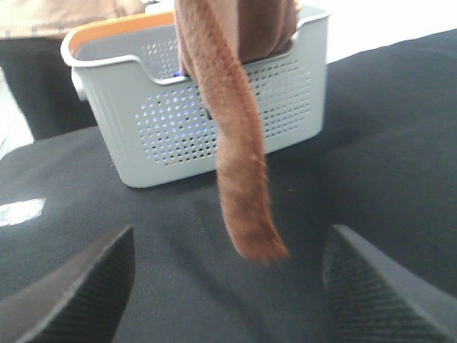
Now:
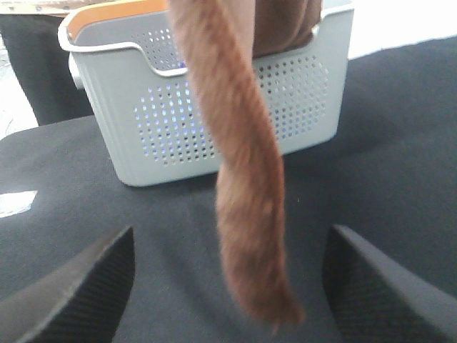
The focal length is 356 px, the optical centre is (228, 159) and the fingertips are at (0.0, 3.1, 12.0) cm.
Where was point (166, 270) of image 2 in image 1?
[175, 258]
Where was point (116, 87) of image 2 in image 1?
[117, 96]
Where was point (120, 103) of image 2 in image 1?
[122, 111]
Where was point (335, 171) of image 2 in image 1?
[323, 163]
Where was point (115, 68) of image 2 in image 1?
[116, 79]
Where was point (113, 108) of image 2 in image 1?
[116, 115]
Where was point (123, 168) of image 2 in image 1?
[127, 171]
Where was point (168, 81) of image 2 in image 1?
[166, 89]
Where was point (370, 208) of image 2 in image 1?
[358, 193]
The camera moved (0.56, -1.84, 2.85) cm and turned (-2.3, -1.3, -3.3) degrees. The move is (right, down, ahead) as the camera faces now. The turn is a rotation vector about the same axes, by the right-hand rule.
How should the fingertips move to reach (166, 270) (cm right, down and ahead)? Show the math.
Same point in image 1: (175, 258)
Lens distortion: small
Corrected for the turn = (175, 258) rotated by (2.3, 1.3, 3.3) degrees = (179, 240)
Parallax in y = 240 - 270 = -30 px
Pixels from centre = 240 - 159 = 81 px
Depth = (focal length * move down - pixels from centre * move ahead) / parallax = (356 * (-1.84) - 81 * 2.85) / (-30) = (-655.04 - 230.85) / (-30) = -885.89 / (-30) = 29.5 cm
Right of the camera = (x - centre x) * depth / focal length = (166 - 228) * 29.5 / 356 = -5.1 cm
Down from the camera = (y - centre y) * depth / focal length = (270 - 159) * 29.5 / 356 = 9.2 cm
Offset = (right, down, depth) - fingertips = (-5.1, 9.2, 29.5) - (0.0, 3.1, 12.0) = (-5.1, 6.1, 17.5) cm
Between the fingers? no
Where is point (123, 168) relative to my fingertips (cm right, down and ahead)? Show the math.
Same point in image 1: (127, 171)
Lens distortion: small
Corrected for the turn = (127, 171) rotated by (2.3, 1.3, 3.3) degrees = (136, 151)
Parallax in y = 151 - 168 = -17 px
Pixels from centre = 151 - 159 = -8 px
Depth = (focal length * move down - pixels from centre * move ahead) / parallax = (356 * (-1.84) - (-8) * 2.85) / (-17) = (-655.04 - (-22.8)) / (-17) = -632.24 / (-17) = 37.2 cm
Right of the camera = (x - centre x) * depth / focal length = (123 - 228) * 37.2 / 356 = -11.0 cm
Down from the camera = (y - centre y) * depth / focal length = (168 - 159) * 37.2 / 356 = 0.9 cm
Offset = (right, down, depth) - fingertips = (-11.0, 0.9, 37.2) - (0.0, 3.1, 12.0) = (-11.0, -2.2, 25.2) cm
Between the fingers? no
